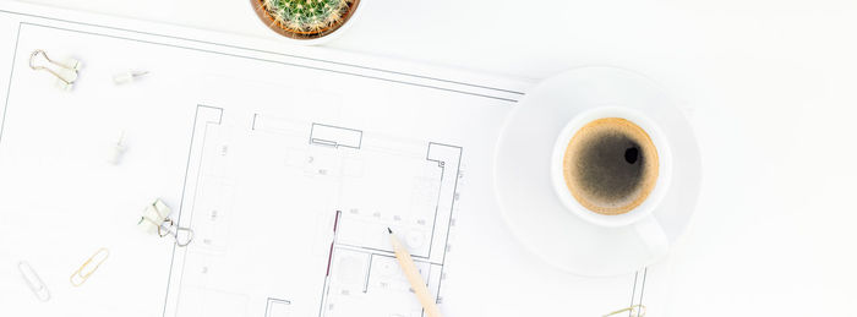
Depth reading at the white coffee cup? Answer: About 50.8 centimetres.
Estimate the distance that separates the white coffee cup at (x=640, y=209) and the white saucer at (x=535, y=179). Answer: About 7.4 centimetres.
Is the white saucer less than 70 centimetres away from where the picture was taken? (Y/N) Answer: Y.
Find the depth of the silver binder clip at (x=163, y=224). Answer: About 54.4 centimetres.
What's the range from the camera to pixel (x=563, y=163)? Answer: About 52.2 centimetres.
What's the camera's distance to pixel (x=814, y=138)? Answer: About 57.2 centimetres.
